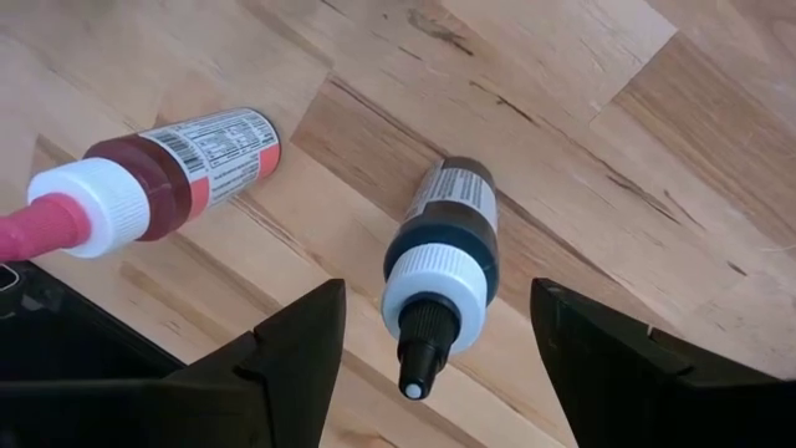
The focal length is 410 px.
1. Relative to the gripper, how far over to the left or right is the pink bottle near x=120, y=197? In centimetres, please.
Left 9.2 cm
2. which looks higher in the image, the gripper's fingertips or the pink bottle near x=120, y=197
The pink bottle near x=120, y=197
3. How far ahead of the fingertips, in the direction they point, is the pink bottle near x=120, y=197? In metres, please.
Approximately 0.014 m
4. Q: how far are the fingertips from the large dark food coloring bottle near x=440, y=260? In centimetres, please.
Approximately 1.0 cm
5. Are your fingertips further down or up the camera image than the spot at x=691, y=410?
Up
